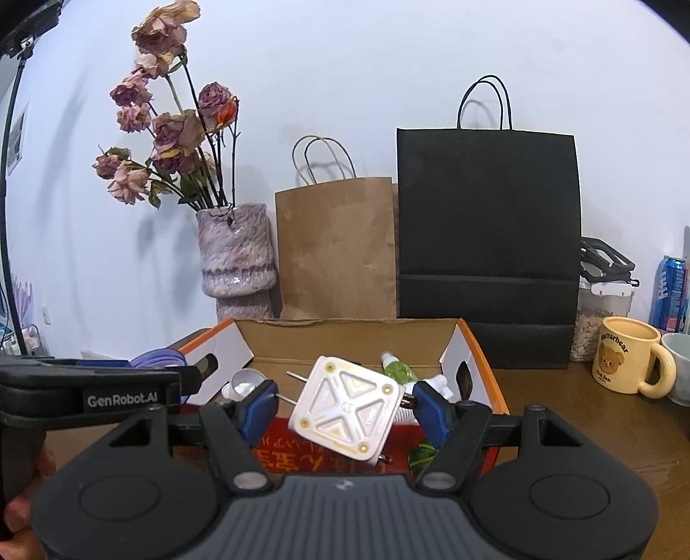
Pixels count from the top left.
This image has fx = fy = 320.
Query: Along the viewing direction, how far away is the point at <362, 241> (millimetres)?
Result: That's 466 millimetres.
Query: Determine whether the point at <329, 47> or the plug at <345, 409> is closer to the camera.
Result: The plug at <345, 409> is closest.
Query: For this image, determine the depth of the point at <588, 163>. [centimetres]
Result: About 38.1 centimetres from the camera.
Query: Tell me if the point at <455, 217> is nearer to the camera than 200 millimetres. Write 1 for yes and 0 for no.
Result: 0
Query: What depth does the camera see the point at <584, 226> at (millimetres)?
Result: Its depth is about 416 millimetres.
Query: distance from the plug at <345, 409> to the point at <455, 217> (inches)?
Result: Roughly 13.2 inches.
